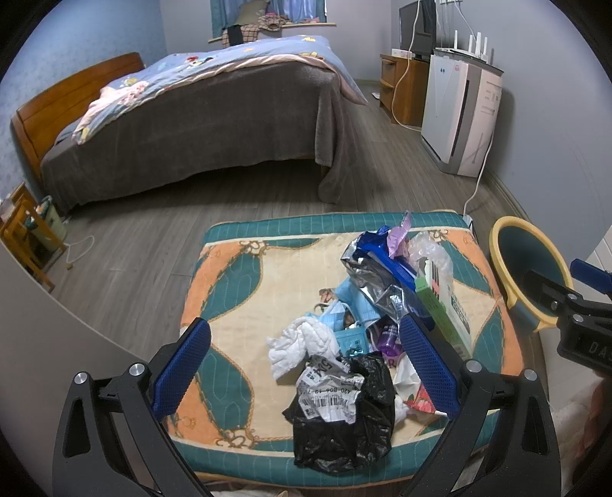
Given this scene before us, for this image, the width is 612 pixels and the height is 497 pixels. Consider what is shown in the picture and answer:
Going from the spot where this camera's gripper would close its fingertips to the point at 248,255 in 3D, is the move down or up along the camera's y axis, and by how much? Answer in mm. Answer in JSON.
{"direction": "up", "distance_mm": 31}

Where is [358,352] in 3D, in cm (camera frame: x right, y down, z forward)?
(6.1, 11.7, 25.5)

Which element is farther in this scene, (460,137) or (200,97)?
(460,137)

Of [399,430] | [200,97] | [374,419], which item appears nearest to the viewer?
[374,419]

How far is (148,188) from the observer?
88.2 cm

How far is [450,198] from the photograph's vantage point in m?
0.83

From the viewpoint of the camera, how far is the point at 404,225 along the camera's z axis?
264mm

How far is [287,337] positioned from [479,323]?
0.28 metres

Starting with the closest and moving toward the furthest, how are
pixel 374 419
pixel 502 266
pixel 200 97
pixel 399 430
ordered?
pixel 374 419
pixel 399 430
pixel 502 266
pixel 200 97

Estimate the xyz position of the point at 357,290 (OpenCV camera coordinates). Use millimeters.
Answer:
(64, 48, 288)

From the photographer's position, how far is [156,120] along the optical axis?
655 mm

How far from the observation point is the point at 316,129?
2.099 ft

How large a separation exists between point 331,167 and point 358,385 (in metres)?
0.69

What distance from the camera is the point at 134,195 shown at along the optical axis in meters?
0.98

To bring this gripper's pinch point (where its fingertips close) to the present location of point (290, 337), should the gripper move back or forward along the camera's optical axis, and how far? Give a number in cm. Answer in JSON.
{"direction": "forward", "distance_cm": 12.7}

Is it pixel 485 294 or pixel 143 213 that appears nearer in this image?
pixel 485 294

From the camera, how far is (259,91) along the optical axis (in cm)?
60.1

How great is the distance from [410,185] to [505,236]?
0.56m

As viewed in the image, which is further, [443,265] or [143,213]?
[143,213]

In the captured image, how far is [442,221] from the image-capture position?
39.5 centimetres

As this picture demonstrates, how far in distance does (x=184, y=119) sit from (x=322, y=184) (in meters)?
0.56

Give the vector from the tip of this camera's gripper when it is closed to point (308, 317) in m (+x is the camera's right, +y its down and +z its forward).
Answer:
(0.003, 0.039, 0.130)

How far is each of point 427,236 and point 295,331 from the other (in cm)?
23.5

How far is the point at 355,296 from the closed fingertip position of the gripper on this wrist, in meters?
0.17

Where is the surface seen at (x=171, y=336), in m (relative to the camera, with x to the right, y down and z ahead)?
(-0.362, 0.226, 0.532)

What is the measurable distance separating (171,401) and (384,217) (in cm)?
41.3

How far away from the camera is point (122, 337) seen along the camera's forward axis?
518 mm
